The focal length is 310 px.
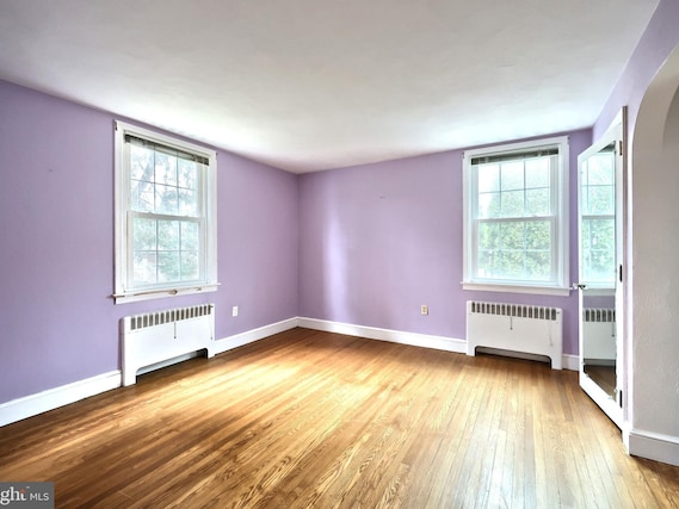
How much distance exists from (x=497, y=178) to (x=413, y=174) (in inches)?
38.9

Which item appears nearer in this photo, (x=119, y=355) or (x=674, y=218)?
(x=674, y=218)

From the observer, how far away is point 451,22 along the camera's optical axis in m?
1.61

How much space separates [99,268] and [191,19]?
2194mm

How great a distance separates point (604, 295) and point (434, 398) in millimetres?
1585

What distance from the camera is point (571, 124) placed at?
290 cm

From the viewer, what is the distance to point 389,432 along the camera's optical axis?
2.10 m

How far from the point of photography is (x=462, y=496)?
4.99 ft

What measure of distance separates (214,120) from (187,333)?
2187 millimetres

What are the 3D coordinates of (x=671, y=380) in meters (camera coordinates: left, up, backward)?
(-1.92, -0.73, -1.70)

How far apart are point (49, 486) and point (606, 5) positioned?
3743mm

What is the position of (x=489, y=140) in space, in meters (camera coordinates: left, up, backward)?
(-1.66, 1.26, -3.33)

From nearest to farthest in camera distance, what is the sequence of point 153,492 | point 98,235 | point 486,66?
point 153,492 → point 486,66 → point 98,235

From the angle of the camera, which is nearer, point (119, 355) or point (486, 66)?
point (486, 66)

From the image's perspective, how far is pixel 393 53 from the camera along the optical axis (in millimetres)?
1875

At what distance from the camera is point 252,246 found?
4.22m

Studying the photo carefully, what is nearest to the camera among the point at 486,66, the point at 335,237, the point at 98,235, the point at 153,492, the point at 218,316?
the point at 153,492

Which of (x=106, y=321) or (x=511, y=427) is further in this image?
(x=106, y=321)

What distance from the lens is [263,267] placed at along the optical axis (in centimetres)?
439

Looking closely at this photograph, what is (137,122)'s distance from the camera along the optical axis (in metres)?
3.02

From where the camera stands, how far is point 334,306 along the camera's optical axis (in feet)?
15.3

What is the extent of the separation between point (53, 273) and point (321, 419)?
2.36 meters

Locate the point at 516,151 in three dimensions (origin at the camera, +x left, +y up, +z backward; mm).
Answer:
(-1960, 1133, -3335)
